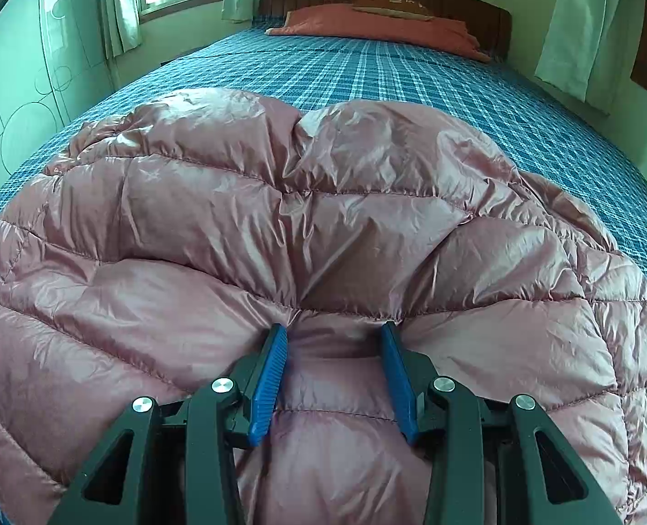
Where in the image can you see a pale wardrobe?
(15, 94)

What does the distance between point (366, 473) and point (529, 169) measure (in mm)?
286

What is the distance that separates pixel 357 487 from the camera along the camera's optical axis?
0.224 feet

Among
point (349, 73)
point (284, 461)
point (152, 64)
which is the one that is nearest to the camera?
point (284, 461)

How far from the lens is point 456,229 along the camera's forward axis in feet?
0.424

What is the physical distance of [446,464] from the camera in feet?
0.148

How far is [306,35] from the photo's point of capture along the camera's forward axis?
841mm

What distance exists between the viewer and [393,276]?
121 millimetres

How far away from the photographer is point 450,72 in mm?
486

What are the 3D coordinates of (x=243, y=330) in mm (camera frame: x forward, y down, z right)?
(110, 28, -33)

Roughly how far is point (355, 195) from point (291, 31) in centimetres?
117.4

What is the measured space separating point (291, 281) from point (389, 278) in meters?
0.044

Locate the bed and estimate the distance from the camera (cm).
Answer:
[421,77], 40.1 cm

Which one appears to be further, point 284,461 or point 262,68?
point 262,68

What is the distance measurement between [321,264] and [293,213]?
0.029 m

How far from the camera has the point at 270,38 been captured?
2.555ft

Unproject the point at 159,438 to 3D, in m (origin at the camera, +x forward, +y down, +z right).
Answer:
(0.057, 0.049, -0.046)

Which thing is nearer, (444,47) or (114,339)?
(114,339)

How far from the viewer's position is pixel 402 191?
5.30 inches
